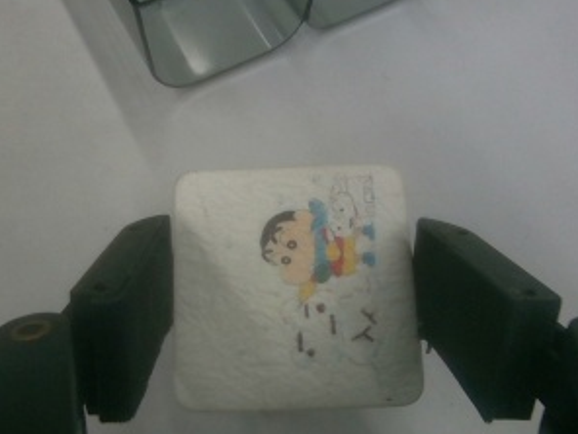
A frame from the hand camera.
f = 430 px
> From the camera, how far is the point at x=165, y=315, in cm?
8.5 centimeters.
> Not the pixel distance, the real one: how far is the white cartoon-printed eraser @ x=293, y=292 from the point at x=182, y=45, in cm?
9.7 centimeters.
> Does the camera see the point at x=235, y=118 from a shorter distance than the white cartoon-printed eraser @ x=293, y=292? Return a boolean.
False
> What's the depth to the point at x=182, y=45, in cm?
14.0 centimeters.
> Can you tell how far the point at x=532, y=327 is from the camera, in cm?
6.8 centimeters.
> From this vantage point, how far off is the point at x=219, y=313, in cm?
8.7 centimeters.
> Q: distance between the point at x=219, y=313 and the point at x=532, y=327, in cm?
5.5 centimeters.
